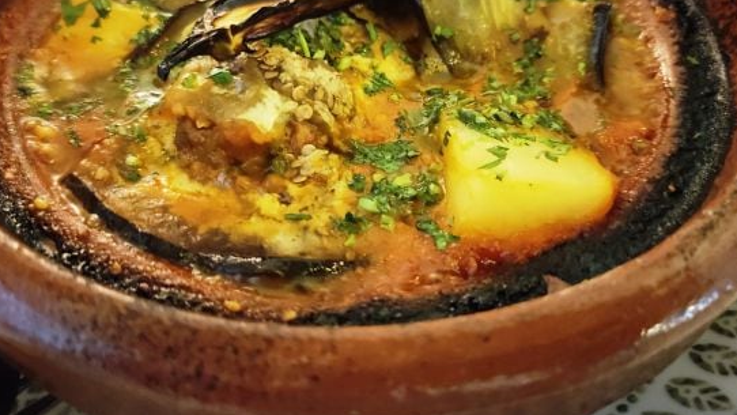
Could you tell me how far apart the roasted eggplant strip located at (303, 2) and the point at (246, 97) really are? In meters, please. No need to be exact.
A straight line from the roasted eggplant strip located at (303, 2) to the point at (246, 97) would be 0.04 m long.
What distance is the point at (261, 119) from the camera at? In meters, please. No need to be exact.
In camera coordinates, the point at (261, 119) has a depth of 0.35 m.
What's the camera's distance to the roasted eggplant strip located at (303, 2)? In meters, please. No need to be exact.
The estimated depth of the roasted eggplant strip located at (303, 2) from the camera is 0.37 m.
Let me know the depth of the point at (227, 283). In meters, please. No need to be exact.
The camera's distance to the point at (227, 283) comes out to 0.33 m.
Can you measure the potato piece located at (521, 189) to the point at (227, 283)? In meters, please. No need to be exact.
The real-world distance between the potato piece located at (521, 189) and the point at (227, 283) is approximately 0.08 m.
Find the real distance, not the image one, between the point at (261, 119) and the point at (608, 116). In meters, please. No need to be exact.
The point at (261, 119) and the point at (608, 116) are 0.10 m apart.
